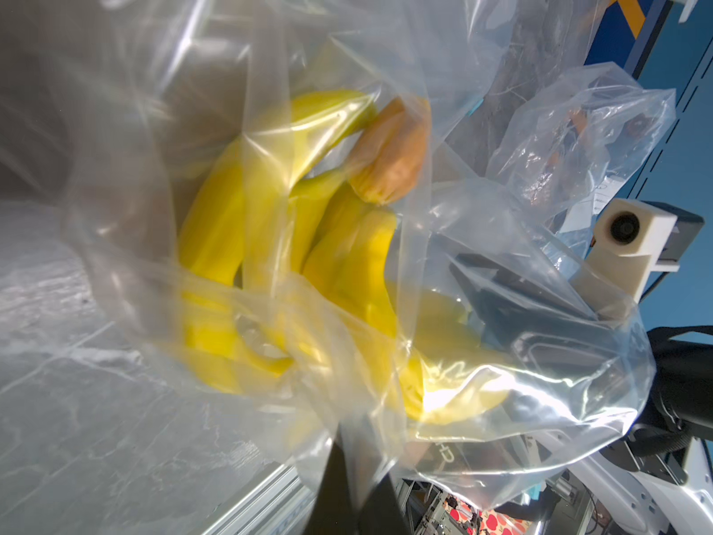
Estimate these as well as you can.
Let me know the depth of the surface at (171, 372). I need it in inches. About 5.5 in.
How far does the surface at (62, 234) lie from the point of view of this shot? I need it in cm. It's about 9.7 cm away.
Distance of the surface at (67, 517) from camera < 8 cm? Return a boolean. False
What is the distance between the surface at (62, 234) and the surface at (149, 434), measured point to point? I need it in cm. Roughly 10.7 cm in a straight line.
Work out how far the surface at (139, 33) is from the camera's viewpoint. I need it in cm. 9.0 cm, roughly.
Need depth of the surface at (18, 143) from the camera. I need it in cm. The camera is 8.2 cm from the surface at (18, 143).
